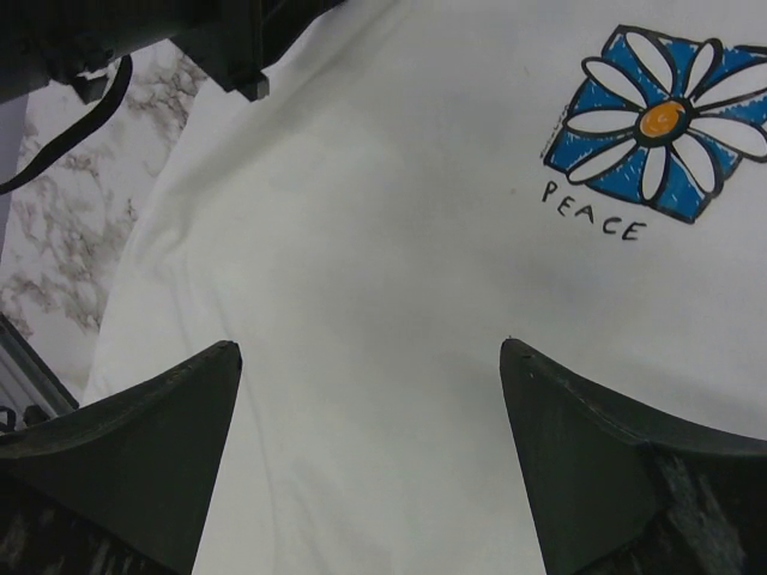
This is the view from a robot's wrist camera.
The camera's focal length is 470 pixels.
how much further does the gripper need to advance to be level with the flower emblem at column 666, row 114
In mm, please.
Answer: Approximately 104mm
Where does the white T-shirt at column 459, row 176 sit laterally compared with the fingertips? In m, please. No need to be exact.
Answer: Right by 0.05m
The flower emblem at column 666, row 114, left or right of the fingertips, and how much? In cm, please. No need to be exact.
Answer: Right by 13cm
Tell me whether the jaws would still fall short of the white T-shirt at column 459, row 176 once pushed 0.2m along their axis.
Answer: Nope
